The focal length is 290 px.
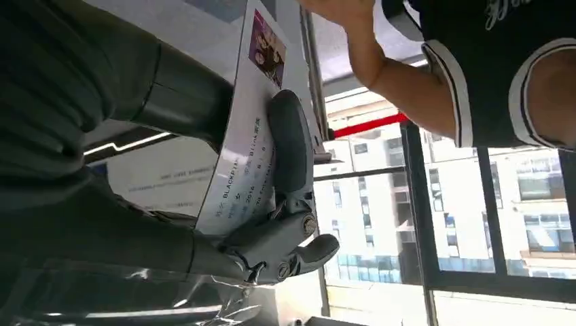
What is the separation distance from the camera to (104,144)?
346.3cm

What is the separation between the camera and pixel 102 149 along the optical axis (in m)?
3.483

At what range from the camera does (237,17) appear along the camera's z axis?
180.0 cm
